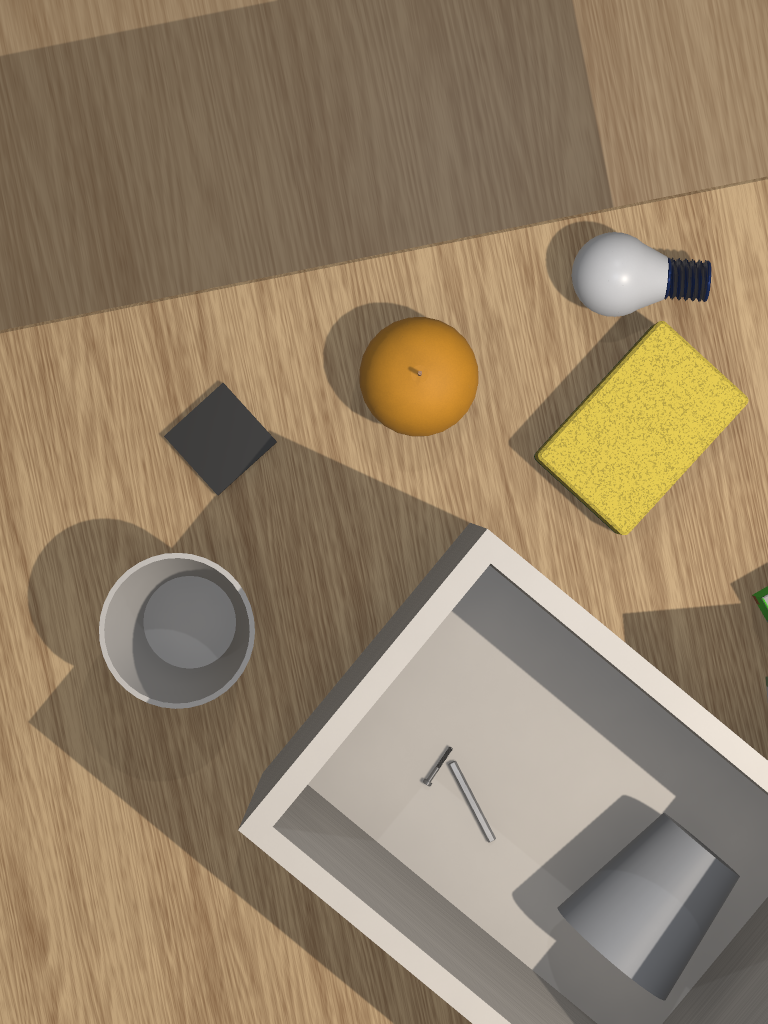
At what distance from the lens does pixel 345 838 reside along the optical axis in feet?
4.007

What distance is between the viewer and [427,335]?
1240mm

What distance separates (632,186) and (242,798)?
1084 millimetres

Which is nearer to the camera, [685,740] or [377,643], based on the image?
[377,643]

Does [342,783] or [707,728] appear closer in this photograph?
[707,728]

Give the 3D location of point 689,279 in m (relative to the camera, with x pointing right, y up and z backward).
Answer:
(0.182, 0.139, -1.264)

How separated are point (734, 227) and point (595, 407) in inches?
5.80

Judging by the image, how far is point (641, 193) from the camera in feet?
7.193

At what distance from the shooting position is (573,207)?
7.193ft

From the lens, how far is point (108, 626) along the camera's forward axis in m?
1.225

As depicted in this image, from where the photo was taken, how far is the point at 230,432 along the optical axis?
50.94 inches

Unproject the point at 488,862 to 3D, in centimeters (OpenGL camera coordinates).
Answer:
(6.4, -21.5, -130.0)

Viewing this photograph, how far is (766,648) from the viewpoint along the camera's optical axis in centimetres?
130.2

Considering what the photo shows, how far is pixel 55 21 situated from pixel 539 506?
3.647ft

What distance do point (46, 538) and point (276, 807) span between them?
0.299m

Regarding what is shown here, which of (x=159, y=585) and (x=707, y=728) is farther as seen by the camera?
(x=159, y=585)

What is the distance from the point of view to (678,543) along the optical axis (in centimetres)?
130.1

